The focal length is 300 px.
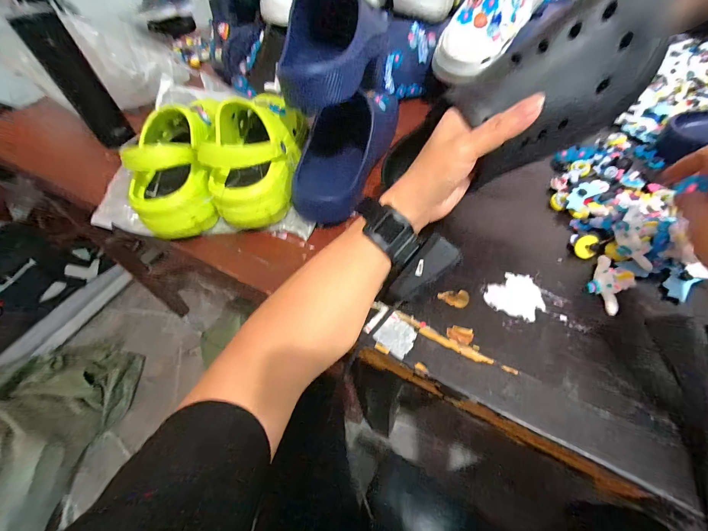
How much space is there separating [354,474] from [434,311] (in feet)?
2.86

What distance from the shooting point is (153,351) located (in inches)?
48.57

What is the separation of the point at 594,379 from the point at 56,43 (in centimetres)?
86.4

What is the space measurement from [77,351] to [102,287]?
0.32m

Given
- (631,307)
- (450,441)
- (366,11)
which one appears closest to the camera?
(631,307)

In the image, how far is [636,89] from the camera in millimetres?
261

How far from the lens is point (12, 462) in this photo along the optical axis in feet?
2.63

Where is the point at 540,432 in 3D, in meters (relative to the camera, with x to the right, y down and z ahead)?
(0.155, 0.139, 0.249)

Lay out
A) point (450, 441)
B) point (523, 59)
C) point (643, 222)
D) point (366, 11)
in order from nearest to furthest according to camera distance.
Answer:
1. point (523, 59)
2. point (643, 222)
3. point (366, 11)
4. point (450, 441)

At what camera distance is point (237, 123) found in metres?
0.46

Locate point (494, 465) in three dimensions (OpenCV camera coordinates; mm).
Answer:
(424, 602, 899)

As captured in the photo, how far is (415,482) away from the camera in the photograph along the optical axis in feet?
1.80

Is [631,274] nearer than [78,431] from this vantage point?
Yes

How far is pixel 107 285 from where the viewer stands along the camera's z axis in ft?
4.52

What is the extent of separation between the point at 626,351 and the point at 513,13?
1.643 feet

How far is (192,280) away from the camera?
131.0cm

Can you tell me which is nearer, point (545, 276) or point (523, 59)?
point (523, 59)

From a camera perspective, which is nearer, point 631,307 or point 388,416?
point 631,307

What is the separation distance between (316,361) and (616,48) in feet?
1.23

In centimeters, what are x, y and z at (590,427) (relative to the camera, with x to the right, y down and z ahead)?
(19.4, 13.3, 24.5)

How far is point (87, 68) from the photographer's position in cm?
52.2

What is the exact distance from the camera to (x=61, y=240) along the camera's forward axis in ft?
4.50

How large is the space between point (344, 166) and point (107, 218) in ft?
1.20
